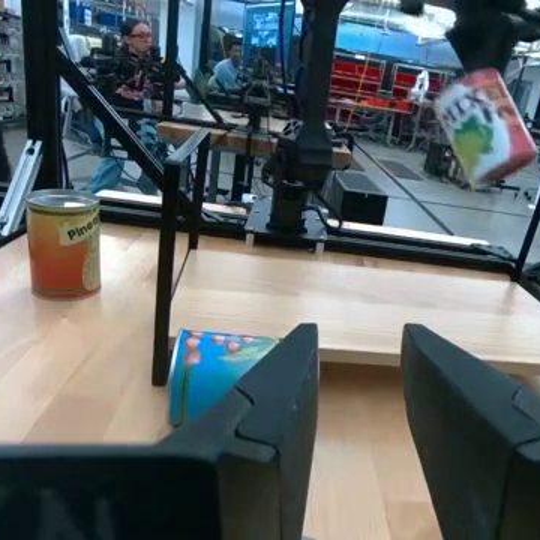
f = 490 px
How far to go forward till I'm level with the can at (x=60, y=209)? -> Only counting the approach direction, the can at (x=60, y=209) is forward of the fingertip plane by 13.9 inches.
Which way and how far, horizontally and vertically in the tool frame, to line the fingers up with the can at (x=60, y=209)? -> Aligning the claw with the can at (x=60, y=209) in the gripper's own frame takes 10.1 inches to the left and 1.9 inches down.
